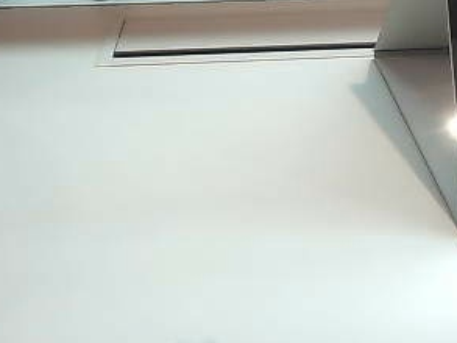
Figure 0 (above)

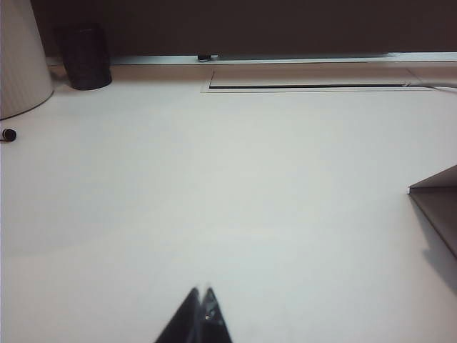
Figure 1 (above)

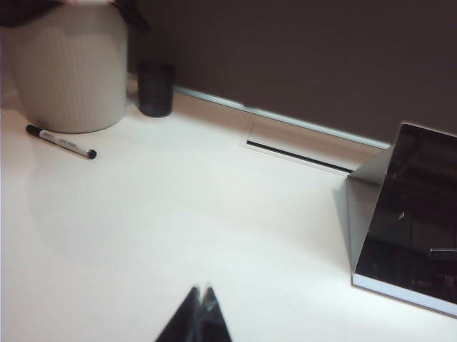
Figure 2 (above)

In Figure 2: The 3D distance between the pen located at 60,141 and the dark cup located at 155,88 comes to 215 millimetres.
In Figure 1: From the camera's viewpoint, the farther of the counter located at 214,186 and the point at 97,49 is the point at 97,49.
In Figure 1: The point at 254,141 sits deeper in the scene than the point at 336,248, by 152 millimetres.
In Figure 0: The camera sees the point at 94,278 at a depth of 360 millimetres.
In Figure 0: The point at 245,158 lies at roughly 452 millimetres from the camera.
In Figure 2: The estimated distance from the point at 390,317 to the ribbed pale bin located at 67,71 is 606 millimetres.
